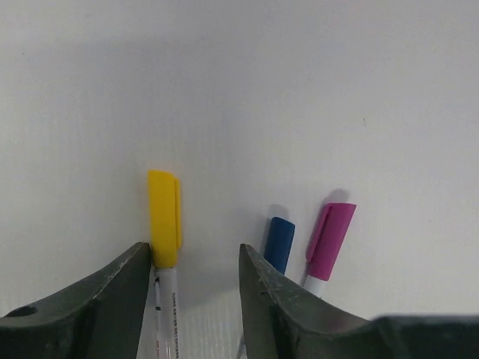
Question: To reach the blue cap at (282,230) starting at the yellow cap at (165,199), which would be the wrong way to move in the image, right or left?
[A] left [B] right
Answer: A

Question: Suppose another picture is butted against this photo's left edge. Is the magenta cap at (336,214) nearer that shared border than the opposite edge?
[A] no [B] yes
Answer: A

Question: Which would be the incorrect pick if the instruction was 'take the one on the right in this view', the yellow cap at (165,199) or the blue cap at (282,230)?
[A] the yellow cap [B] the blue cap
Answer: A

